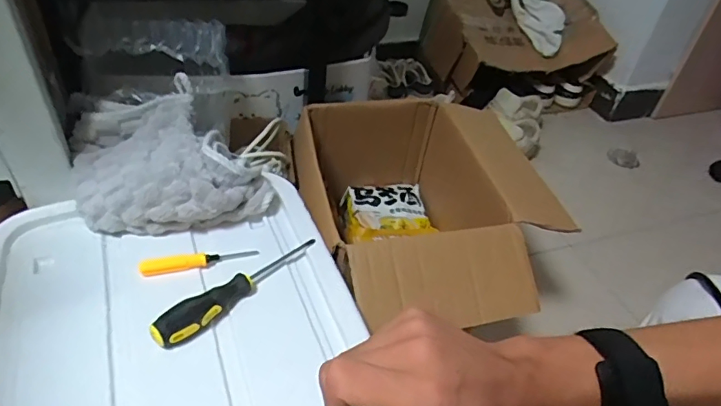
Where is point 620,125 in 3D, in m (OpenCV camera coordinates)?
(0.832, -0.249, 1.576)

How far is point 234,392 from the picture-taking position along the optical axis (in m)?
0.461

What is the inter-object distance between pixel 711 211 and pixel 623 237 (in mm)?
304

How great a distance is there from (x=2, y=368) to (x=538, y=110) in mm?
1384

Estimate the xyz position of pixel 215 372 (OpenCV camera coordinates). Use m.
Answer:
(-0.139, 0.162, 0.474)

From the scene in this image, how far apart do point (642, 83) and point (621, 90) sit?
0.069m

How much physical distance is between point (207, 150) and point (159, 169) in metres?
0.059

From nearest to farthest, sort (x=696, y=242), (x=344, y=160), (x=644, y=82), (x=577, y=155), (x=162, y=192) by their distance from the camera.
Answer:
(x=162, y=192) < (x=344, y=160) < (x=696, y=242) < (x=577, y=155) < (x=644, y=82)

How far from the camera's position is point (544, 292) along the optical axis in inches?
39.37

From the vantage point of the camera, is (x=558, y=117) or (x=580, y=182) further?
(x=558, y=117)

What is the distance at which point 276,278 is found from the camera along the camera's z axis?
0.565m

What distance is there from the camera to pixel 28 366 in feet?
1.477

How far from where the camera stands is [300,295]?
55.7 cm

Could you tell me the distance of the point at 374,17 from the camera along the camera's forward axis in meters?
0.957

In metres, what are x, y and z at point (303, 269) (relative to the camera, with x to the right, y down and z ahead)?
(-0.066, 0.078, 0.579)

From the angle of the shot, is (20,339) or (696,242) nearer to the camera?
(20,339)

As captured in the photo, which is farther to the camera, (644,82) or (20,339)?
(644,82)

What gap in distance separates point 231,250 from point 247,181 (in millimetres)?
86

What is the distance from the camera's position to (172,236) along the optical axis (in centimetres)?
59.4

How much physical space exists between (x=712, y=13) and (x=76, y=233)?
66.53 inches

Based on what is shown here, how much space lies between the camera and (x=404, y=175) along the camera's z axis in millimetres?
958

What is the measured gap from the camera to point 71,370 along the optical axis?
17.86 inches

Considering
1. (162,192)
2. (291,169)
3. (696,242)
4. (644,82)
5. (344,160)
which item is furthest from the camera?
(644,82)
